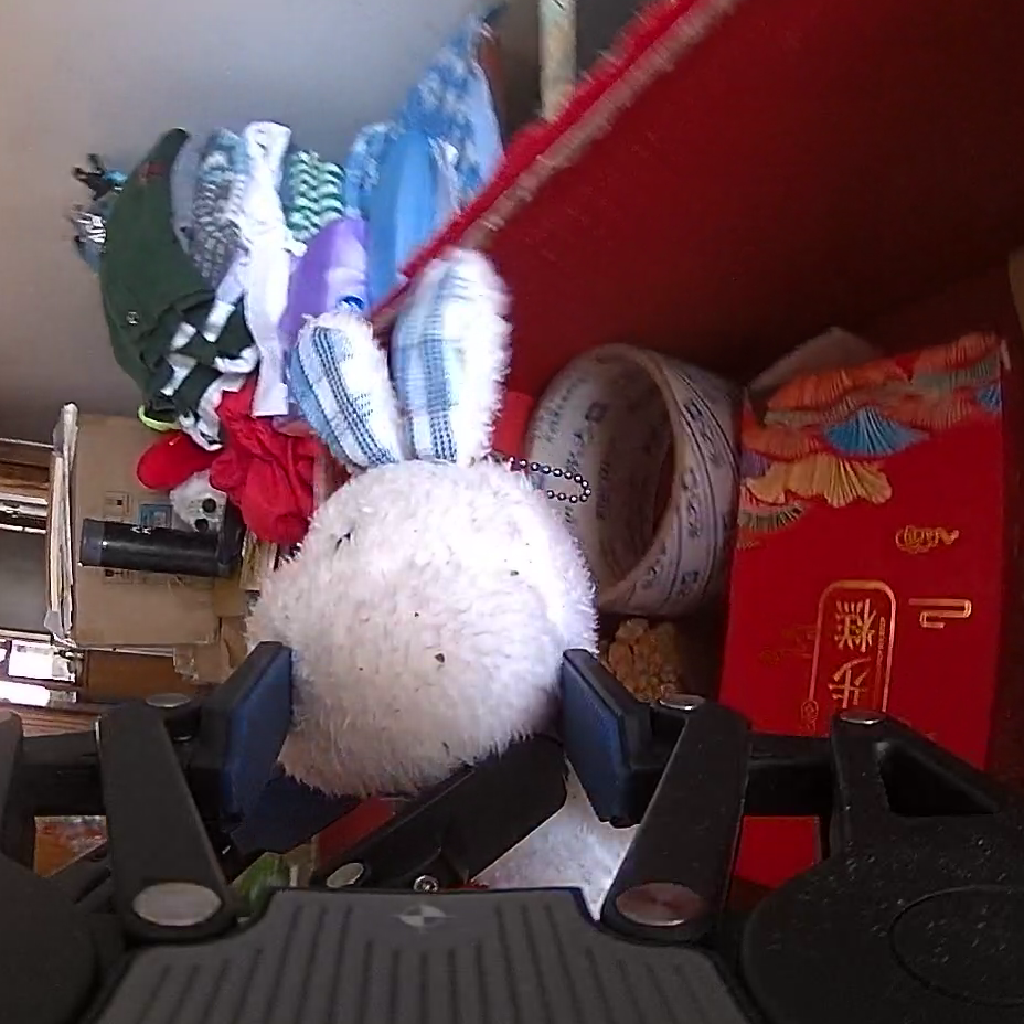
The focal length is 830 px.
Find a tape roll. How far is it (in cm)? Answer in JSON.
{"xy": [641, 422], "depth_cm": 22.7}
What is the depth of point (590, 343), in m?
0.229
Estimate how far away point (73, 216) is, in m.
0.981
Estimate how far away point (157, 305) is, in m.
0.676
